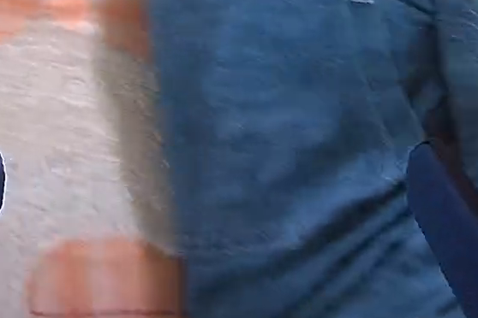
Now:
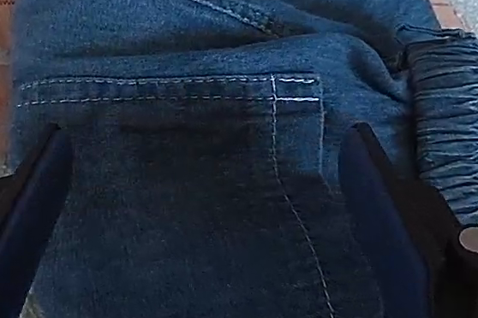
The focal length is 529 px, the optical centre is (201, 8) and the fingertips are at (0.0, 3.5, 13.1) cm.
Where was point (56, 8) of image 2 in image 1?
out of view
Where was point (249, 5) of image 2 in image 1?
out of view
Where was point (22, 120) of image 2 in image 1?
[167, 6]
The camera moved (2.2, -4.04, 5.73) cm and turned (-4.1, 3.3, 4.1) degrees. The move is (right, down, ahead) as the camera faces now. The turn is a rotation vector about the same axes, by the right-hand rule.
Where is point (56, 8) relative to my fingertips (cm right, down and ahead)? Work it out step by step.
In image 1: out of view, so can't triangulate
Estimated depth ~ 14.8 cm
Right of the camera = (x - centre x) * depth / focal length = (56 - 201) * 14.8 / 529 = -4.1 cm
Down from the camera = (y - centre y) * depth / focal length = (8 - 8) * 14.8 / 529 = 0.0 cm
Offset = (right, down, depth) - fingertips = (-4.1, 0.0, 14.8) - (0.0, 3.5, 13.1) = (-4.1, -3.5, 1.7) cm
Between the fingers? no
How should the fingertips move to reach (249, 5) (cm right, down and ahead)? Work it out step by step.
In image 1: out of view, so can't triangulate
Estimated depth ~ 16.6 cm
Right of the camera = (x - centre x) * depth / focal length = (249 - 201) * 16.6 / 529 = 1.5 cm
Down from the camera = (y - centre y) * depth / focal length = (5 - 8) * 16.6 / 529 = -0.1 cm
Offset = (right, down, depth) - fingertips = (1.5, -0.1, 16.6) - (0.0, 3.5, 13.1) = (1.5, -3.6, 3.5) cm
Between the fingers? no
